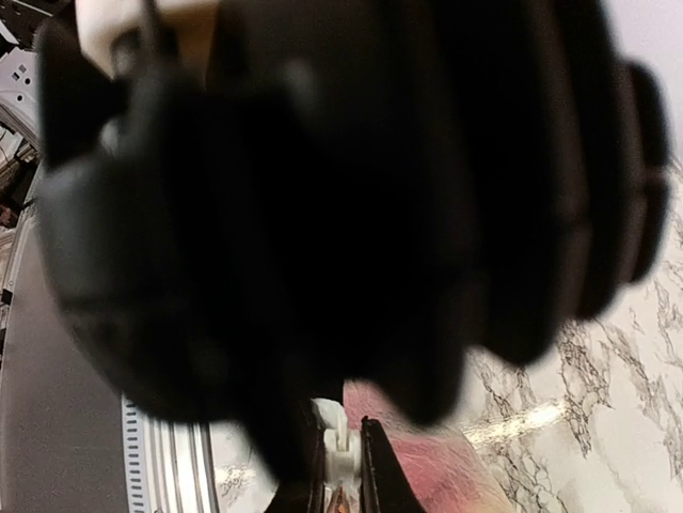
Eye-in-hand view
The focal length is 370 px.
Q1. How far away from the viewer does the spot at (496, 417) sit? I need it in cm.
A1. 30.7cm

Q2. Estimate the camera's range to the spot at (70, 337). I need it in cm.
A2. 47.7cm

Q3. Looking at this photo, what's the depth of the spot at (235, 453)? I need it in cm.
A3. 34.8cm

Q4. what is distance of the spot at (141, 455) to the camera
I need it in cm.
A4. 36.6cm

Q5. Compared to the spot at (296, 496), how much farther from the lens is the spot at (628, 366)? I need it in cm.
A5. 22.4cm

